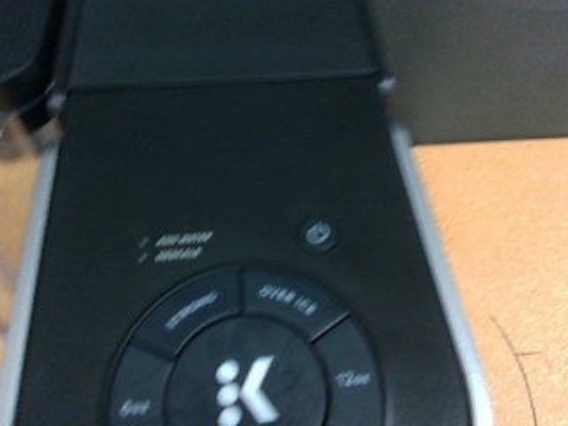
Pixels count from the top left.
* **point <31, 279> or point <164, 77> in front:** point <31, 279>
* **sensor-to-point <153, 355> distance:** 13.6 centimeters
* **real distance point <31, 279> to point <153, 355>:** 4.2 centimeters
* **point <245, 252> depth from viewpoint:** 15.3 centimeters
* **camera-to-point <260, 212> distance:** 16.2 centimeters
